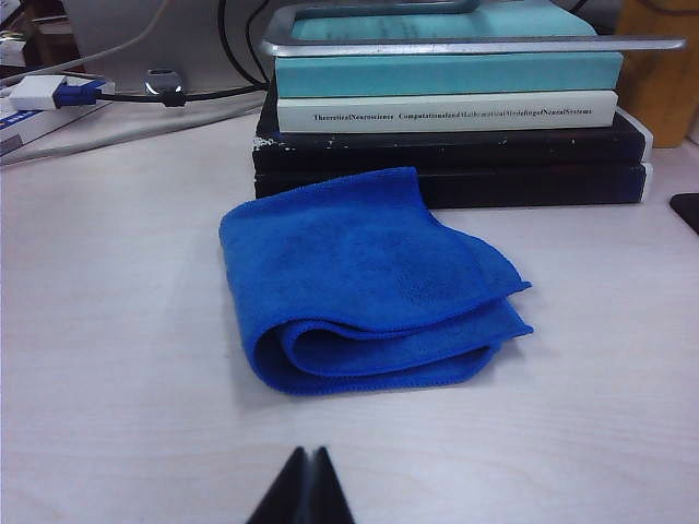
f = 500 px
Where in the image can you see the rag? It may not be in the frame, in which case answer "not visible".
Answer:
[367, 278]
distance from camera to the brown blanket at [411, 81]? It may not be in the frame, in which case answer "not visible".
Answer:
not visible
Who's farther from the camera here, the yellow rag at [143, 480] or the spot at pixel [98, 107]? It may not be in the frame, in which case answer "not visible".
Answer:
not visible
